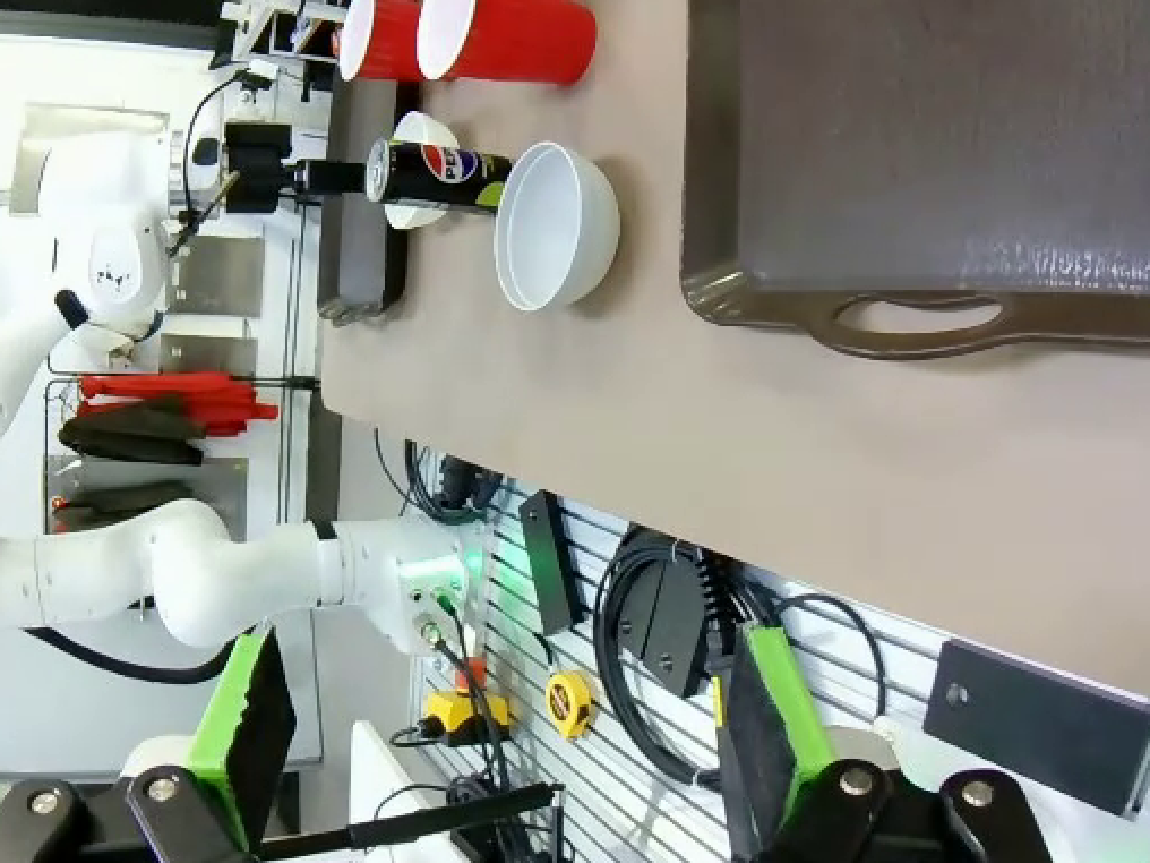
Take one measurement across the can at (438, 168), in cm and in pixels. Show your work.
Actual span ~ 4.7 cm
Opposite edges: (434, 206), (441, 147)
Apparent span = sqrt((441 - 434)**2 + (206 - 147)**2) = 59 px
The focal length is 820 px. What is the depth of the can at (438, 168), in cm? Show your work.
Depth = focal length * actual span / apparent span = 820 * 4.7 / 59 = 65.3 cm
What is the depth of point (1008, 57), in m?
0.268
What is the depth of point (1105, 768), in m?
0.327
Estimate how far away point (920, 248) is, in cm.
31.8
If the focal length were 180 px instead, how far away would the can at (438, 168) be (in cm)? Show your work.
Depth = focal length * actual span / apparent span = 180 * 4.7 / 59 = 14.3 cm
